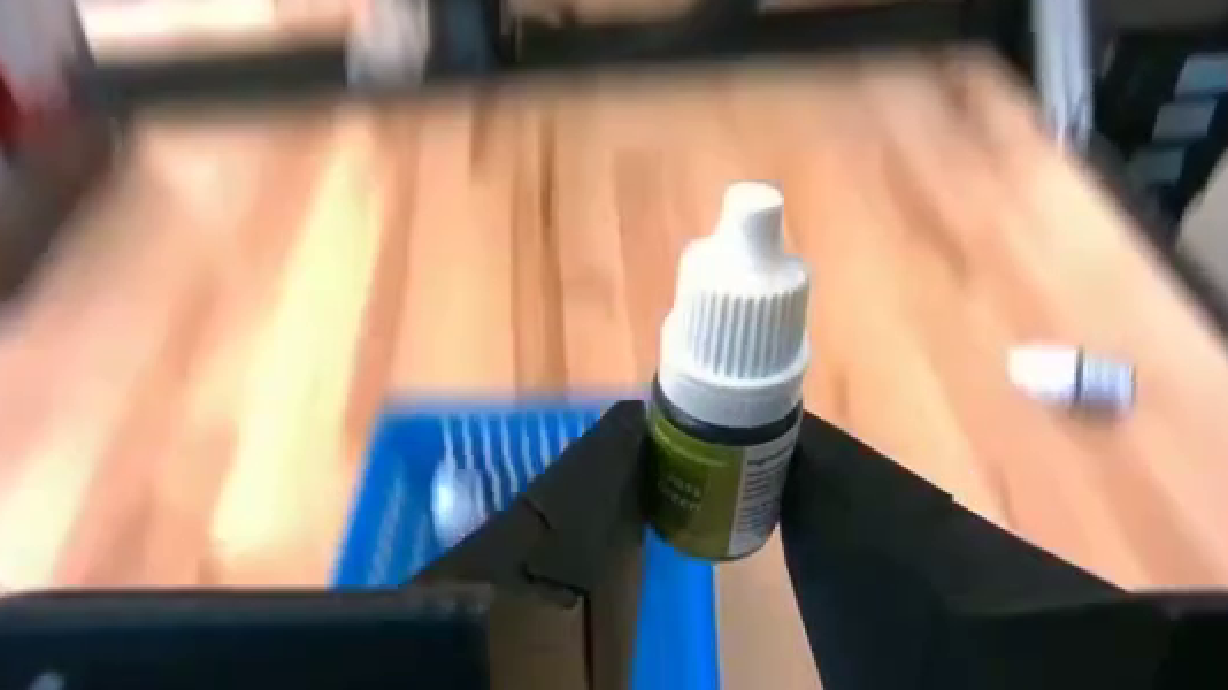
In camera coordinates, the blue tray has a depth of 26.7 centimeters.
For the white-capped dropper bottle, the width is 1.6 centimeters.
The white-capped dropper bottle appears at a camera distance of 7.9 centimeters.
